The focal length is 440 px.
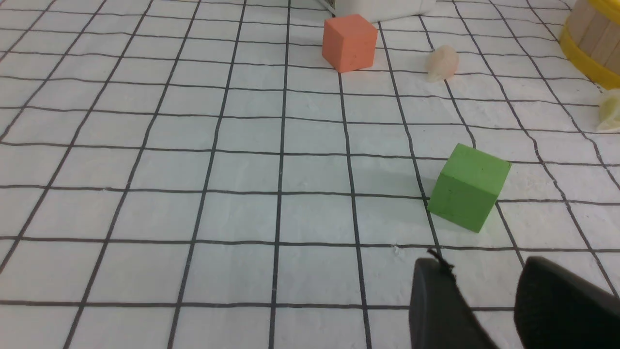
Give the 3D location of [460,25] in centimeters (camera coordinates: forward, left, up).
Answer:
(49.0, -16.4, 17.2)

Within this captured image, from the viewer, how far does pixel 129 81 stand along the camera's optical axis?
365 millimetres

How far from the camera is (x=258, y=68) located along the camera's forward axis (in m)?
0.395

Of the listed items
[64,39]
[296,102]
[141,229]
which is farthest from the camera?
[64,39]

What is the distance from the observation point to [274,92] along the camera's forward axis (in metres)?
0.371

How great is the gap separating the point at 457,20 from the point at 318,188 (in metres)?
0.321

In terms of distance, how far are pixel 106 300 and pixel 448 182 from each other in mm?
198

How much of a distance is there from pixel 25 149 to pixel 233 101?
0.149 m

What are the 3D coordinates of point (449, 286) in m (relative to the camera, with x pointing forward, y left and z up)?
(0.099, -0.031, -0.024)

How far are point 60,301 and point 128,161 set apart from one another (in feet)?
0.346

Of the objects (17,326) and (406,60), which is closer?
(17,326)

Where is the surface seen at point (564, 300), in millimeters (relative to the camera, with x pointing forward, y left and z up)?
(95, -54, -26)

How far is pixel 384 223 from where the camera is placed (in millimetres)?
275

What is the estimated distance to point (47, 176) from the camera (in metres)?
0.281

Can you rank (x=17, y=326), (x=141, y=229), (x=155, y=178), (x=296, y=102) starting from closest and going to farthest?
(x=17, y=326) → (x=141, y=229) → (x=155, y=178) → (x=296, y=102)

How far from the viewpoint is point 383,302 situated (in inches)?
9.25

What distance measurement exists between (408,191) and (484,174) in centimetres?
5.3

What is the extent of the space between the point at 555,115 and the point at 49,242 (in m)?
0.391

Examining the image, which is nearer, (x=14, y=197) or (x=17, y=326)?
(x=17, y=326)

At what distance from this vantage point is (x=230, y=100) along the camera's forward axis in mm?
357

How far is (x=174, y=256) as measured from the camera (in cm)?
24.5

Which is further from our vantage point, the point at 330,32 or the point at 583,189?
the point at 330,32

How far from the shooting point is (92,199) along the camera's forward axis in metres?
0.270
